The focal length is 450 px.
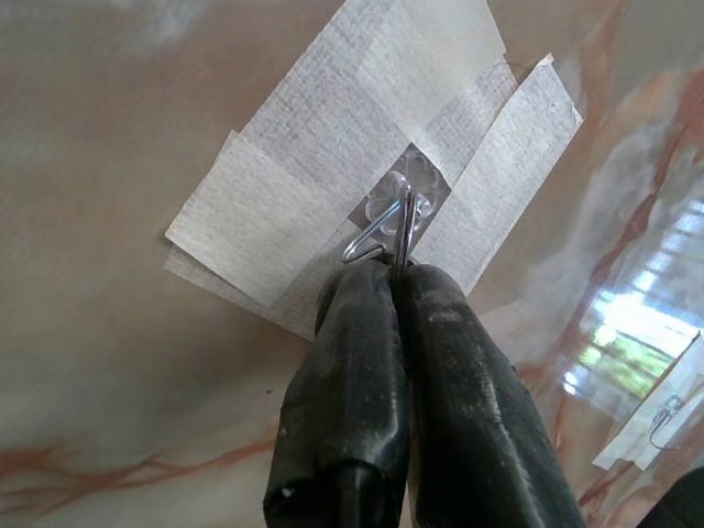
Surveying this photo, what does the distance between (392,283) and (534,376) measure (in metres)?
0.115

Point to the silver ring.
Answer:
[400,229]

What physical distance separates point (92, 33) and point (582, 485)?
0.333 meters

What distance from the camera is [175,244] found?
89 millimetres

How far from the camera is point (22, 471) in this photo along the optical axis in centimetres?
9.4

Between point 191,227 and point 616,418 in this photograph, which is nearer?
point 191,227

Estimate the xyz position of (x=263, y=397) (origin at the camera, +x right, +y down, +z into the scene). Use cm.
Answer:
(-2.3, 3.7, 11.7)

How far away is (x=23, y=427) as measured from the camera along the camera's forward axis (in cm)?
8.9

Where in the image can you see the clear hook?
(403, 188)

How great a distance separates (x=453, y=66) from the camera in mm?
102

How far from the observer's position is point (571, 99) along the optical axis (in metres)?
0.125

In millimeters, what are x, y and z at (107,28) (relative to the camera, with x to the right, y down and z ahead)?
(-38, -36, 69)

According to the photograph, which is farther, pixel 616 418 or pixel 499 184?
pixel 616 418

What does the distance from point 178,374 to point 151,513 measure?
46 millimetres

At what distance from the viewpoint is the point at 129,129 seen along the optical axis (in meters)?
0.076

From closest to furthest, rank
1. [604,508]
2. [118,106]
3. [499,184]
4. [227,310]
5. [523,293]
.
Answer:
[118,106]
[227,310]
[499,184]
[523,293]
[604,508]

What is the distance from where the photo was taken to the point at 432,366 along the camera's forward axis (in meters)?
0.063

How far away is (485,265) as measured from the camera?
13.8 centimetres

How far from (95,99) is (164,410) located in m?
0.070
